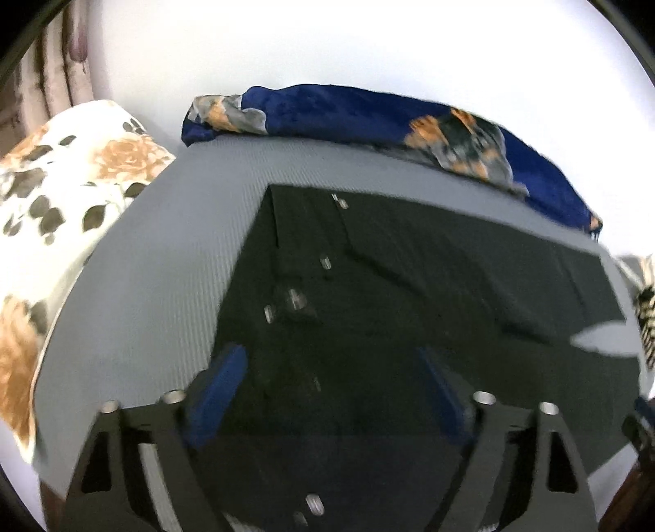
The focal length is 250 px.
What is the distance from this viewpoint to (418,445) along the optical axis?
0.150 meters

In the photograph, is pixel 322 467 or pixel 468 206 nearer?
pixel 322 467

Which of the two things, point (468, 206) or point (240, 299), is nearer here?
point (240, 299)

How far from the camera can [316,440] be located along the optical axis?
0.150m

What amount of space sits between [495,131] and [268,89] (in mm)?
436

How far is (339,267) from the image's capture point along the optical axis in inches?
9.30

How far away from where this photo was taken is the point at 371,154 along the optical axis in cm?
40.2

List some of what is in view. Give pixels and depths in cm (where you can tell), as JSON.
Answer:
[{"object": "pants", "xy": [409, 307], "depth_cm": 21.6}, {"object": "floral pillow", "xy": [62, 205]}]

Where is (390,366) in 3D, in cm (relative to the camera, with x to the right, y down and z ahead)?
(5.0, 7.2, 18.8)

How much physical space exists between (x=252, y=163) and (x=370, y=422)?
37.5 centimetres

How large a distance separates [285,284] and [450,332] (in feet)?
0.509

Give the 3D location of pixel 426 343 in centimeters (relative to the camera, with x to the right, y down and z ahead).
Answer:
(8.4, 5.8, 19.9)

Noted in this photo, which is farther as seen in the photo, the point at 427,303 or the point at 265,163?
the point at 265,163

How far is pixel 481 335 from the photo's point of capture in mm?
209

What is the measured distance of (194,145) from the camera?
395 mm

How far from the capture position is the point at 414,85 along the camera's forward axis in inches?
14.22

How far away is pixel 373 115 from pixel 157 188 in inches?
14.44

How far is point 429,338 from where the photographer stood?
0.202m
